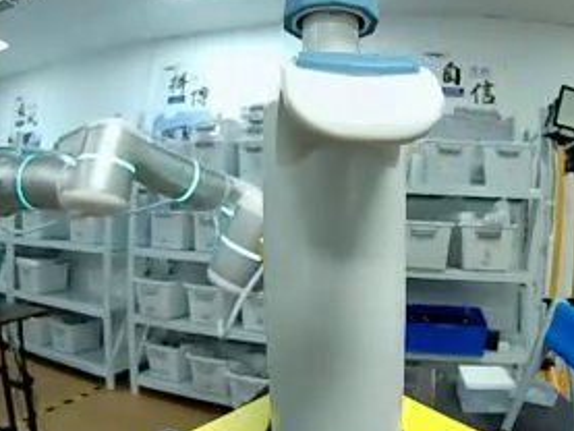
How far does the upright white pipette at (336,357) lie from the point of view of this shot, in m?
It's 0.07 m away.
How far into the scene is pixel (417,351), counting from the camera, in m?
The camera is 1.99 m from pixel (417,351).
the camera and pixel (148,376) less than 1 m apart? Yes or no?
no
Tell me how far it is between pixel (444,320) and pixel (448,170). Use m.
Looks like 0.85 m.
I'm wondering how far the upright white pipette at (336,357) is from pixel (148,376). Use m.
About 2.88 m.
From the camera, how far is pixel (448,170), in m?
2.09 m from the camera.
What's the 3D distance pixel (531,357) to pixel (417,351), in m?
Around 1.52 m, point to point.
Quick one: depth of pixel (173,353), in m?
2.53 m.
